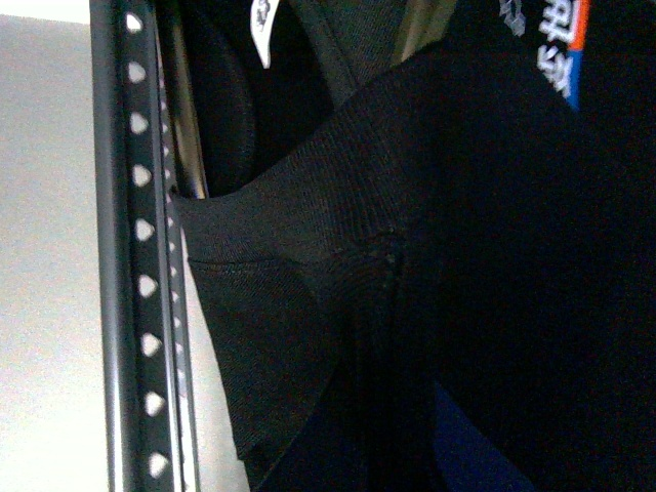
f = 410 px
**Question:** Would you say the clothes at (338, 237) lies more than 0.03 metres from where the camera is? If it isn't there, say "NOT_FOUND".
**Answer:** yes

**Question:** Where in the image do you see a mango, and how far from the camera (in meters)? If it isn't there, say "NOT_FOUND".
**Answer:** NOT_FOUND

**Question:** For this image, determine the depth of the point at (197, 275). Report lengths in meters. Roughly is fine.
**Answer:** 0.14 metres

